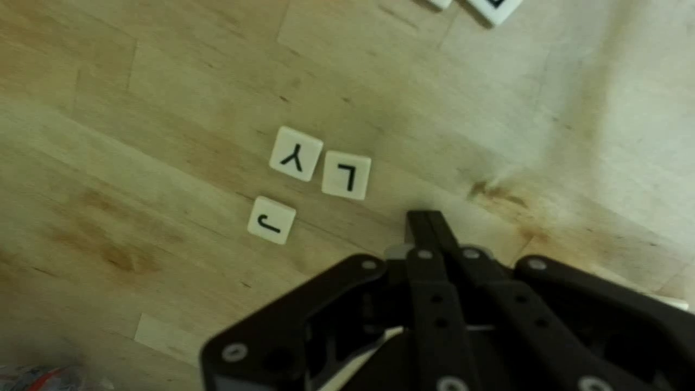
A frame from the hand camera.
**Question:** The surface at x=476, y=63 further away than the surface at x=284, y=219? Write 1 for yes and 0 for no.
**Answer:** 0

**Question:** depth check: the surface at x=245, y=76 vs the surface at x=13, y=325, which is farther
**Answer:** The surface at x=13, y=325.

**Question:** Estimate the true distance between the surface at x=476, y=63 and the surface at x=611, y=331. (in millimeters) No need to be exact.
**Answer:** Around 96 mm.

